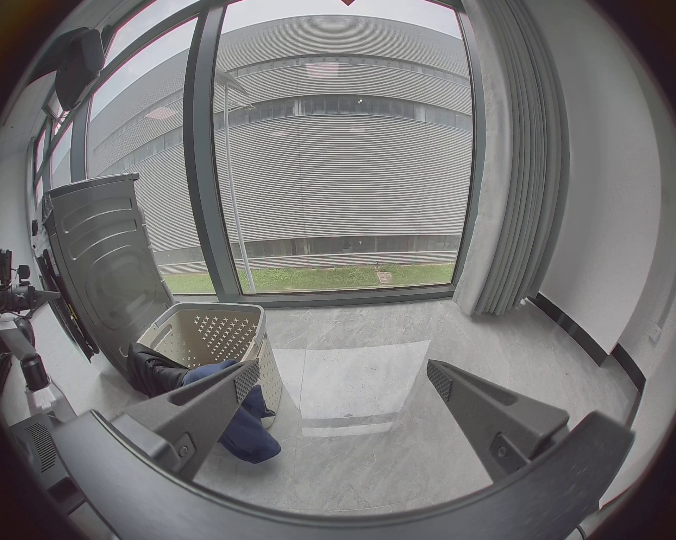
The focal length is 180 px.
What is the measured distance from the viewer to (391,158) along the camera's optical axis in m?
0.82

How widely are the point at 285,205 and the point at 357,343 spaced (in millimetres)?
766

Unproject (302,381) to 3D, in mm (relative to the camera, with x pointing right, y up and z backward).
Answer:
(-135, -430, -631)

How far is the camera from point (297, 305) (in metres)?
1.06

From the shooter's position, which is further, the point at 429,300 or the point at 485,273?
the point at 429,300

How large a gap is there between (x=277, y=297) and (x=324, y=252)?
1.297 ft

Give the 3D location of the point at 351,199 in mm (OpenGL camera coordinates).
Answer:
(72, 356, -904)

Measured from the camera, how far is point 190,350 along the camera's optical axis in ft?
1.73

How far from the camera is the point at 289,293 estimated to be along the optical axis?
111.2cm

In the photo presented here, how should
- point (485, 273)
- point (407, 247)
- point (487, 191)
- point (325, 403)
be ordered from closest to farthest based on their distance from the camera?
point (325, 403), point (487, 191), point (485, 273), point (407, 247)

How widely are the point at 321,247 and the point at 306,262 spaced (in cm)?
13.0

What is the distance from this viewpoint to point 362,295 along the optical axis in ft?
3.56

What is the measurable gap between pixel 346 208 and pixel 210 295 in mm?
1051

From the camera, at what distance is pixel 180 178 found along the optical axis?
74.7 centimetres

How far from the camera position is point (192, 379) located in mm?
279

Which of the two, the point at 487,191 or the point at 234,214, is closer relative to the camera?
the point at 487,191

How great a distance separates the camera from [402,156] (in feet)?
2.67

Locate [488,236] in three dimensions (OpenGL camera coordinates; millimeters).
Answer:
(718, 154, -716)

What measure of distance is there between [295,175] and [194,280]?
0.95 metres

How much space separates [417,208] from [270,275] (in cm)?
92.7

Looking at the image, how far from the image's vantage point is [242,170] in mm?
802

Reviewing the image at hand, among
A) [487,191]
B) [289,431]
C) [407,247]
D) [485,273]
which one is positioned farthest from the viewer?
[407,247]
